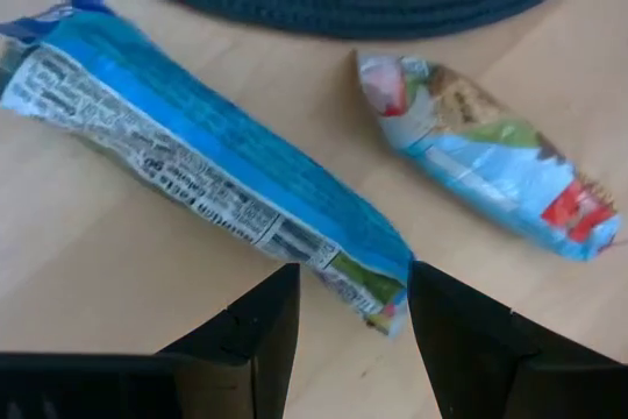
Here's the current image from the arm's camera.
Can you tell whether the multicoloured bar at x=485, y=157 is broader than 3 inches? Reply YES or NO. NO
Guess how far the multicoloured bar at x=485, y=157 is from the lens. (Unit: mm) approximately 118 millimeters
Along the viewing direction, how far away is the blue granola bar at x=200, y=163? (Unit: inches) approximately 3.4 inches
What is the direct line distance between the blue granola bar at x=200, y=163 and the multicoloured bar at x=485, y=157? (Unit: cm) approximately 8.7 centimeters
